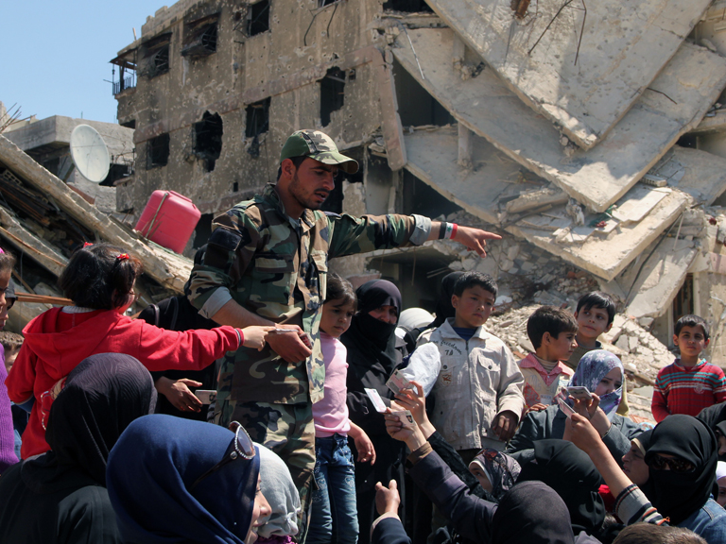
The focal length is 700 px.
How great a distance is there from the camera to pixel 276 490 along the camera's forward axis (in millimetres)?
1858

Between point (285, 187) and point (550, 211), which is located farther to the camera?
point (550, 211)

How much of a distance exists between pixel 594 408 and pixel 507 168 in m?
11.3

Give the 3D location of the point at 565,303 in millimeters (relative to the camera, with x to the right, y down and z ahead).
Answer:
(3468, 542, 12120)

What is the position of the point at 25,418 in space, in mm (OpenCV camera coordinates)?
(-1932, 840, 3985)

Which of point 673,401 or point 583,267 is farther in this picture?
point 583,267

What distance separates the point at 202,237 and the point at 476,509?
59.9ft

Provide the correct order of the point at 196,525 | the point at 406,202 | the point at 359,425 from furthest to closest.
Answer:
the point at 406,202 > the point at 359,425 > the point at 196,525

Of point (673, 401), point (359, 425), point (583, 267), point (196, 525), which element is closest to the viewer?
point (196, 525)

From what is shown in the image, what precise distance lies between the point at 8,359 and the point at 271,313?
2.70 meters

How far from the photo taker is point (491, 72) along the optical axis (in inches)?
560

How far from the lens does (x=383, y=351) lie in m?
4.19

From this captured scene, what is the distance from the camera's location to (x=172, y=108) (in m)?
20.5

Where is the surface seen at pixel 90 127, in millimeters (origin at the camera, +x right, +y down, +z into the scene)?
(-6927, -3661, 17738)

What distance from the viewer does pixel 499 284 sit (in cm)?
1335

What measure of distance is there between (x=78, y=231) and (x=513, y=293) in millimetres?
7581

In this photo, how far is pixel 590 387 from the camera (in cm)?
375

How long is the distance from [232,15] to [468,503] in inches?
726

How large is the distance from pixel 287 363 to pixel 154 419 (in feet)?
4.44

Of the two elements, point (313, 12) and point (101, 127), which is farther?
point (101, 127)

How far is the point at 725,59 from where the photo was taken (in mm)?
13407

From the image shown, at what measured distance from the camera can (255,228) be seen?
117 inches

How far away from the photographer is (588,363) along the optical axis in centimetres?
383
